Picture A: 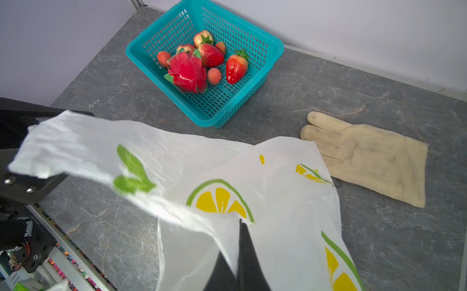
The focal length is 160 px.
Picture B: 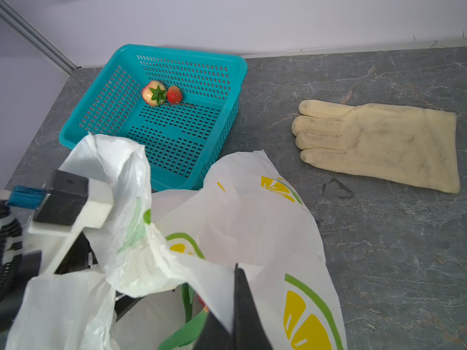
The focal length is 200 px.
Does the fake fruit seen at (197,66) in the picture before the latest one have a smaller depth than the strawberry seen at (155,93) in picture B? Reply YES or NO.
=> YES
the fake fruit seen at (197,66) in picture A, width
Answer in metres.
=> 0.091 m
